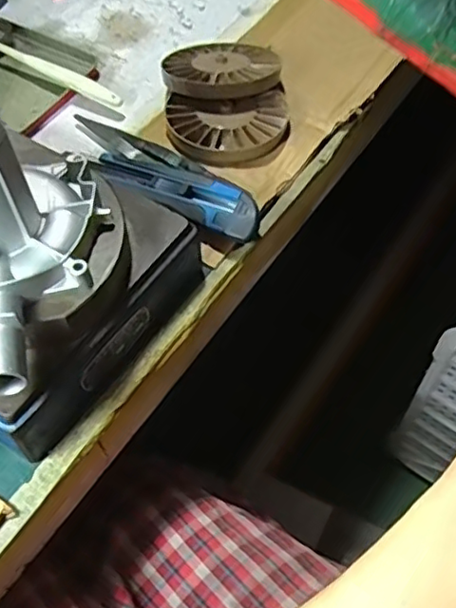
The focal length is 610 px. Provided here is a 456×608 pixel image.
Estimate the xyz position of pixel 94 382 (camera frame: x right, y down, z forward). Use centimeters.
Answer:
(-8.3, 4.9, 37.5)

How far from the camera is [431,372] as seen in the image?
854 millimetres

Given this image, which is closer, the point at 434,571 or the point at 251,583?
the point at 434,571

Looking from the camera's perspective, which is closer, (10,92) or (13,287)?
(13,287)

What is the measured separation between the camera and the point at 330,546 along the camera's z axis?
0.979 metres

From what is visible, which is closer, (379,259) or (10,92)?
(10,92)

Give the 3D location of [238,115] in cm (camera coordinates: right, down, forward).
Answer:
(0.8, -14.9, 50.2)

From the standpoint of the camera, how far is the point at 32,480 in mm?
355

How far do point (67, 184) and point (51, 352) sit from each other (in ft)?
0.351

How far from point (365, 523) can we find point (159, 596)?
2.029 ft

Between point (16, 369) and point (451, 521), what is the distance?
213 millimetres

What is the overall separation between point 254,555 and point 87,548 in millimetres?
131

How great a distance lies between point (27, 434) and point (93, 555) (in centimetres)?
17.4

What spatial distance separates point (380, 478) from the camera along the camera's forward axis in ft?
3.267

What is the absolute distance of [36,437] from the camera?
1.152 feet

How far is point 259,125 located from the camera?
1.632 feet

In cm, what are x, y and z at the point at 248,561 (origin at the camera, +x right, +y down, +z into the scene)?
(1.6, 19.8, 45.8)

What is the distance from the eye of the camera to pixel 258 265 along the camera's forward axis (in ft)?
1.536

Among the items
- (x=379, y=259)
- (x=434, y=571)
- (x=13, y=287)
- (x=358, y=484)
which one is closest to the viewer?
(x=434, y=571)

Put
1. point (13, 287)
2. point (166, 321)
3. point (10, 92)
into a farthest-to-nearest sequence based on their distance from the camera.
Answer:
point (10, 92), point (166, 321), point (13, 287)

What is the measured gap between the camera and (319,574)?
18.32 inches

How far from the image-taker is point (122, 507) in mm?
484

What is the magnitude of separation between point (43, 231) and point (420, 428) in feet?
2.535
